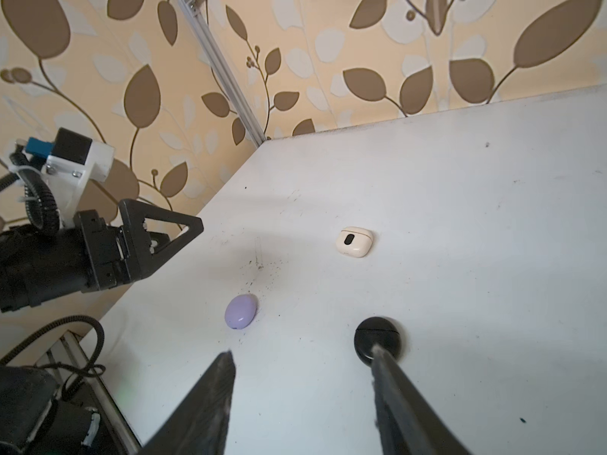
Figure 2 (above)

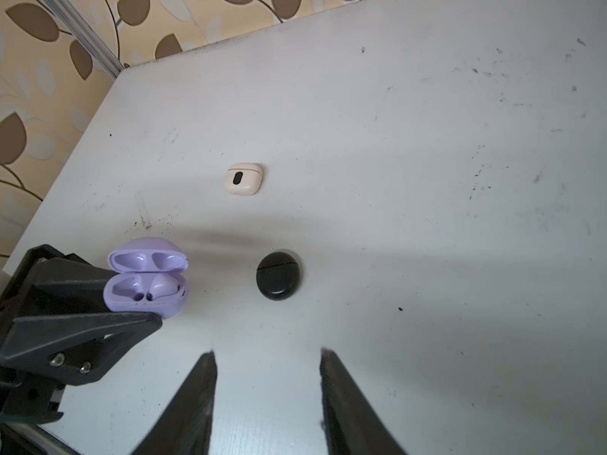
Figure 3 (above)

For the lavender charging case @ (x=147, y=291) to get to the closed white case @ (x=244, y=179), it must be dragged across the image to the right.
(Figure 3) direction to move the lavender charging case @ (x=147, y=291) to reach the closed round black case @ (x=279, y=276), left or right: right
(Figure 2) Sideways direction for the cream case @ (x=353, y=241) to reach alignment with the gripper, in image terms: left.
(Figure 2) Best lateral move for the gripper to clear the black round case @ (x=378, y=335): left.
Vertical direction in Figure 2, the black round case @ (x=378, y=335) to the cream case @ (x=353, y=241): up.
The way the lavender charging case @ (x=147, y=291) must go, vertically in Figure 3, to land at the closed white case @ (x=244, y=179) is up.
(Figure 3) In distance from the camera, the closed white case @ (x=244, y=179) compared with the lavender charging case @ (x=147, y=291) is farther.
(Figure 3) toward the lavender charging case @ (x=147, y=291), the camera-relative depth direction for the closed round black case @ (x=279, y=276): closer
